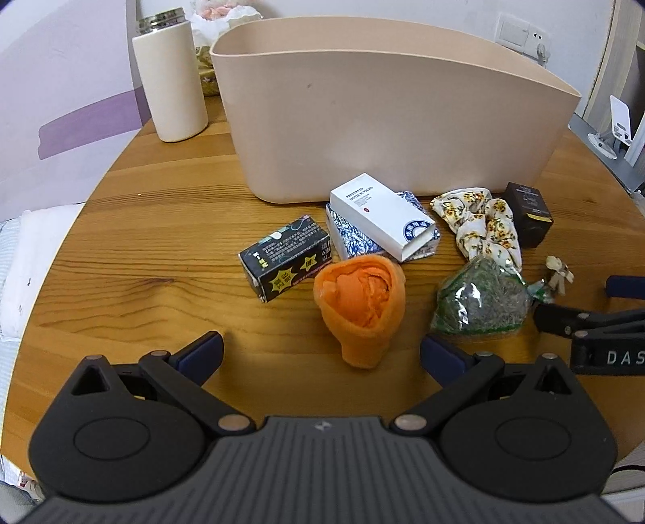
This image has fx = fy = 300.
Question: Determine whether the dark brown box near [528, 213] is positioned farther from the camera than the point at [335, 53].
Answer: Yes.

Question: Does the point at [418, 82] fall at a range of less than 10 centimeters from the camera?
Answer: No.

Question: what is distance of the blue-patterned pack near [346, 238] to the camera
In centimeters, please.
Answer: Around 17.5 centimeters.

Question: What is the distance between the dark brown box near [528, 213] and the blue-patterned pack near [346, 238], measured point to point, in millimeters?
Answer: Around 139 millimeters.

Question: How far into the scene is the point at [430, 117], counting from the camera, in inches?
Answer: Around 6.3 inches.

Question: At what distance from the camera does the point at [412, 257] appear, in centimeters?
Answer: Around 19.0 centimeters.

